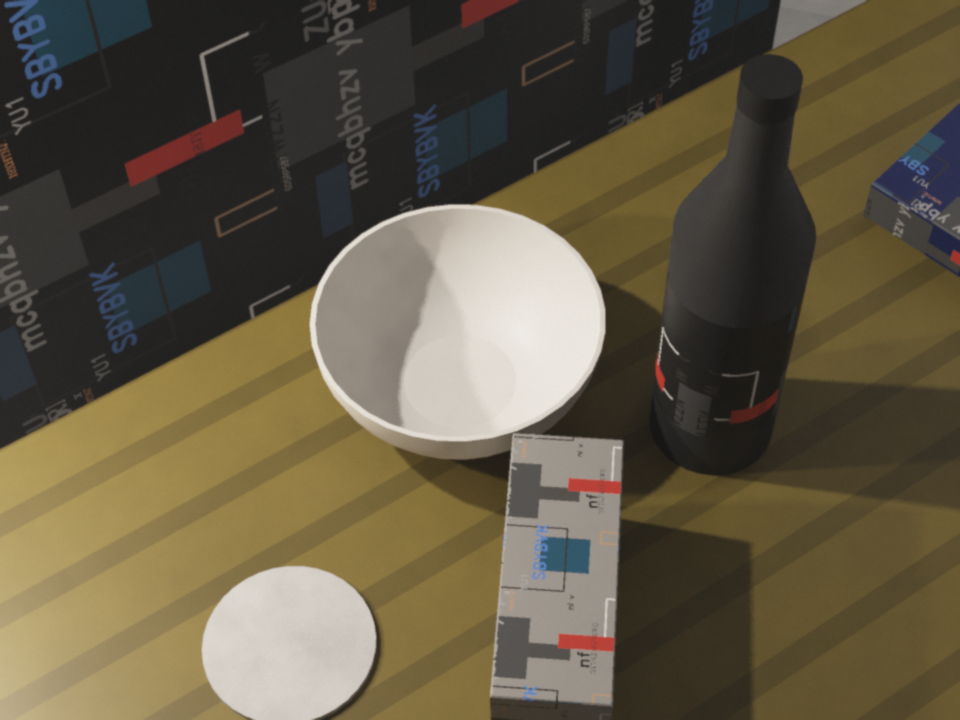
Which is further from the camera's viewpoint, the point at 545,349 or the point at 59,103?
the point at 59,103

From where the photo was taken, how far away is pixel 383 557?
102.4cm

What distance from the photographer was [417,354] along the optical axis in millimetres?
1104

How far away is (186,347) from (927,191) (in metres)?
0.687

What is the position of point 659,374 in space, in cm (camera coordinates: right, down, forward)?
(10.5, 0.9, 101.8)

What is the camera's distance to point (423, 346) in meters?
1.108

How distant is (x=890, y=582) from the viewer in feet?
3.315

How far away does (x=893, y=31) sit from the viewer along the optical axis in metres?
1.274

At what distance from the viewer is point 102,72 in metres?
1.251

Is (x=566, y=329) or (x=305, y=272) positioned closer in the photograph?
(x=566, y=329)

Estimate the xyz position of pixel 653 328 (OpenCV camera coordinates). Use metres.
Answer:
(0.112, -0.020, 1.119)

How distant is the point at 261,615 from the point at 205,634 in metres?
0.033

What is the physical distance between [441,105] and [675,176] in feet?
1.198

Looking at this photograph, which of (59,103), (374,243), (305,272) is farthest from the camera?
(305,272)

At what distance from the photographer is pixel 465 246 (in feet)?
3.633

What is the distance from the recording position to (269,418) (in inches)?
42.60

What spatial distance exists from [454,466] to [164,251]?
46.7 centimetres
